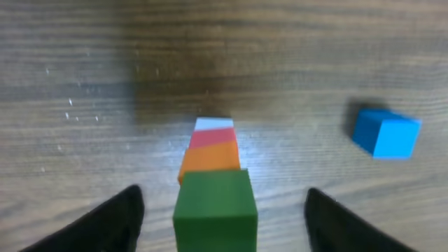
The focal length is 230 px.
Question: If the wrist rolled 180 degrees so the camera is upside down, would the blue cube at pixel <386, 129> show up to the right or left of the green cube at pixel <215, 218>?
A) right
B) left
Answer: B) left

Question: In a frame centered on the blue cube at pixel <386, 129> with image x pointing right, is the x coordinate of the green cube at pixel <215, 218> negative or positive?
A) positive
B) negative
Answer: B) negative

Question: If the green cube at pixel <215, 218> were moved to exactly where the blue cube at pixel <386, 129> is, would it look smaller in the photo?
A) no
B) yes
Answer: B) yes

